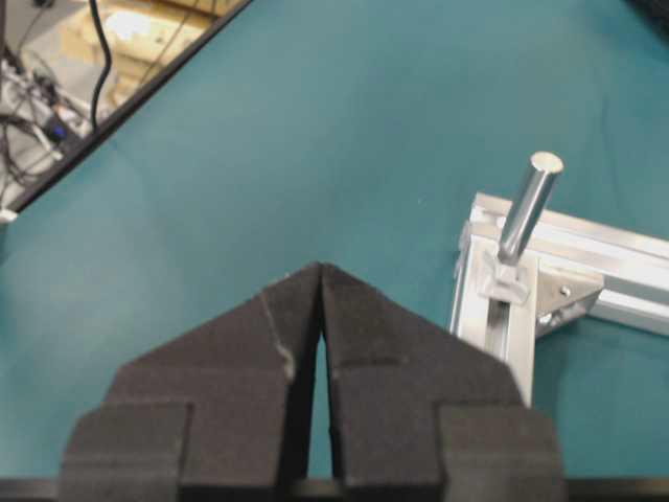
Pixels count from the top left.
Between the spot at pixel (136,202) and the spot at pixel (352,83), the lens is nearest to the spot at pixel (136,202).
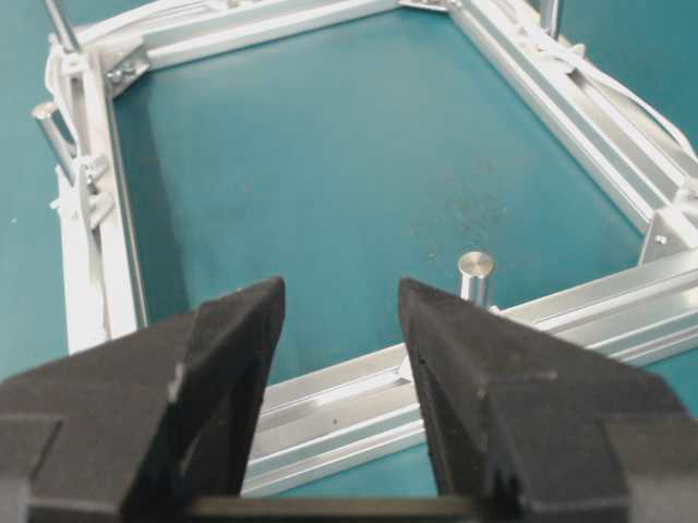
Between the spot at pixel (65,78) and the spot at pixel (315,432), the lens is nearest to the spot at pixel (315,432).
